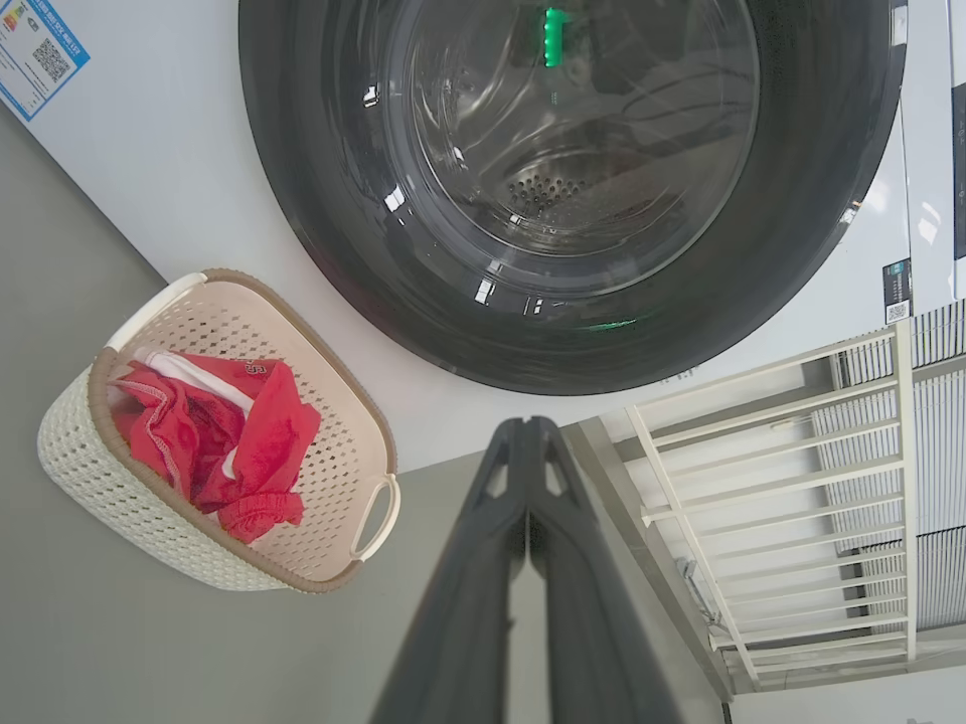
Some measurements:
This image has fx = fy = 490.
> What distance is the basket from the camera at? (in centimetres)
48.9
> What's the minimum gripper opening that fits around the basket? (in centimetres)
28.9
